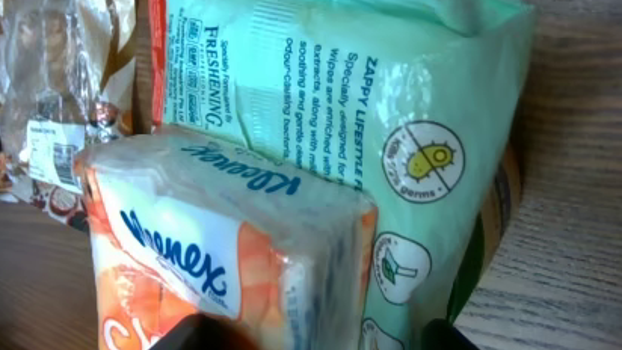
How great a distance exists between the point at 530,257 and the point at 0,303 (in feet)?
1.402

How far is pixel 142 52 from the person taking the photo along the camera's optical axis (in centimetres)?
25.9

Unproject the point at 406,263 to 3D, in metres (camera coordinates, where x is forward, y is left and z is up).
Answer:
(0.081, -0.016, -0.015)

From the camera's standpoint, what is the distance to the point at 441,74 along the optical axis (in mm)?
71

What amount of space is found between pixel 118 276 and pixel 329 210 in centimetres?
4.7

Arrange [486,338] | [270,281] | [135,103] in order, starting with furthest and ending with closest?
[135,103] → [486,338] → [270,281]

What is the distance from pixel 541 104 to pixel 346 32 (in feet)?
0.373

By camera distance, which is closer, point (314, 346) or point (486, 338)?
point (314, 346)

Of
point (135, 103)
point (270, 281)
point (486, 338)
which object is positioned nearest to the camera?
point (270, 281)

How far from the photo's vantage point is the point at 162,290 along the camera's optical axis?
90mm

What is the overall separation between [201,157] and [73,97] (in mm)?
200

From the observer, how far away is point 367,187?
8.1 centimetres

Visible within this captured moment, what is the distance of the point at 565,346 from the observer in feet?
0.589

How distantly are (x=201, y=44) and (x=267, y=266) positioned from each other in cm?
4.6

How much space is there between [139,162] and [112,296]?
29 millimetres

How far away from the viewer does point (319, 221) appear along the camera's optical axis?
2.97 inches

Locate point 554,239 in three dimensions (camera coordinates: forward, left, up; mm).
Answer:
(172, -87, -23)

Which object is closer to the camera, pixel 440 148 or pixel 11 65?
pixel 440 148

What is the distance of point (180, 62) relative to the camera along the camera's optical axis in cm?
10.0

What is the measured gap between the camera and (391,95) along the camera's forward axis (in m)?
0.074

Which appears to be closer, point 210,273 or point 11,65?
point 210,273

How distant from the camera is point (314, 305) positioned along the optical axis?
74 millimetres

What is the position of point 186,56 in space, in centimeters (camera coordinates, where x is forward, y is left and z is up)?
(9.9, 2.5, 2.4)
